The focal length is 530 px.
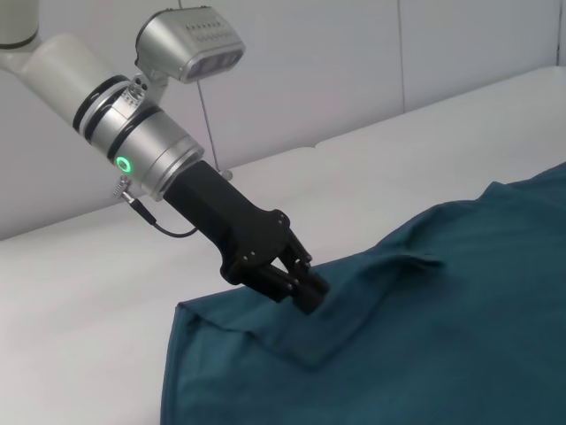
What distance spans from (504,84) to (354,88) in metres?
0.346

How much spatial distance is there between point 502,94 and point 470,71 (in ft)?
0.240

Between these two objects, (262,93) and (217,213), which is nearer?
(217,213)

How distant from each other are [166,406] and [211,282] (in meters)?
0.175

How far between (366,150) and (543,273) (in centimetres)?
41.8

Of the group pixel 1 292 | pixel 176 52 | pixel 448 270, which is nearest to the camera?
pixel 176 52

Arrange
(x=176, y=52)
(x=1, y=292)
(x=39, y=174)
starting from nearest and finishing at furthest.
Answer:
1. (x=176, y=52)
2. (x=1, y=292)
3. (x=39, y=174)

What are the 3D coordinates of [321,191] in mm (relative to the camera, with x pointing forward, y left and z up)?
(745, -45, 31)

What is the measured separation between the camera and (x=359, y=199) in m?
0.699

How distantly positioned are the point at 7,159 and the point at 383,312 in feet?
1.867

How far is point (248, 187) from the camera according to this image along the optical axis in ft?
2.649

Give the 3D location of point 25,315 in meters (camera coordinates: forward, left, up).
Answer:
(0.578, 0.282, -0.109)

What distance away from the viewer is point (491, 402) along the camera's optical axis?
0.369m

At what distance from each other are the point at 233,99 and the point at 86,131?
17.25 inches

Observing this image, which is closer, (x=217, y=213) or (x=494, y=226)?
(x=217, y=213)

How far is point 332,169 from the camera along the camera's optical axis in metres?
0.815

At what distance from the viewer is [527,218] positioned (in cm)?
58.3

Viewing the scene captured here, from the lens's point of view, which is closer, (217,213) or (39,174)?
(217,213)

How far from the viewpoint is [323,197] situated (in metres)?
0.728

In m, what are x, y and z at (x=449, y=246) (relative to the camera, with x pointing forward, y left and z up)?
(0.562, -0.168, -0.034)

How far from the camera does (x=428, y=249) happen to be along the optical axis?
56.4cm

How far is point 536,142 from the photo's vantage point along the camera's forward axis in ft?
2.533

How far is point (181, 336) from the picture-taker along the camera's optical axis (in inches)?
19.28
